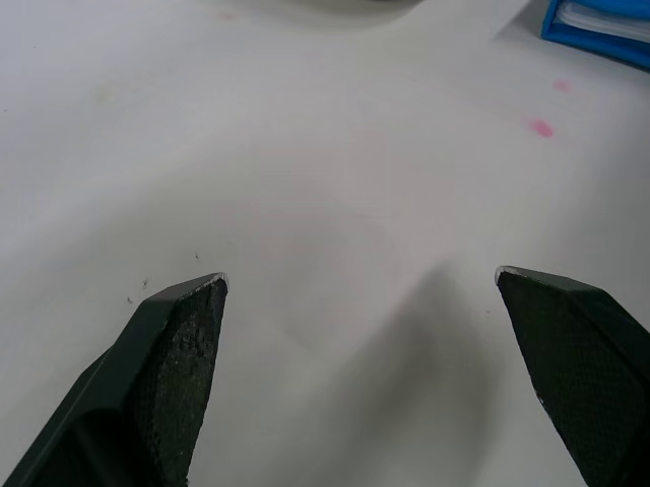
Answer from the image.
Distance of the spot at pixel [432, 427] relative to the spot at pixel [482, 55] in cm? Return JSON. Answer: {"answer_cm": 17.4}
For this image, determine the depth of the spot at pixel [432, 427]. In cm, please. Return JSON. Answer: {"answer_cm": 10.6}
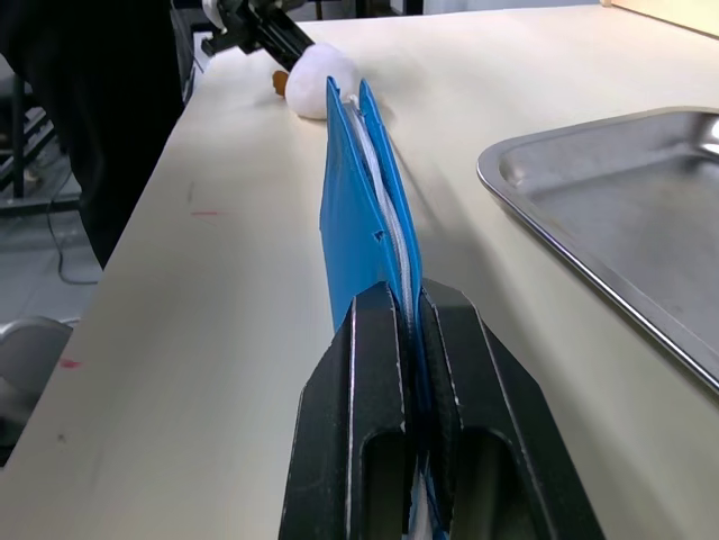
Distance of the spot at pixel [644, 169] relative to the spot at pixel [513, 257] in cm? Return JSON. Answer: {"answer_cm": 15.2}
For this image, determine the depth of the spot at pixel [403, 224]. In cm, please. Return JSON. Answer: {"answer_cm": 10.0}
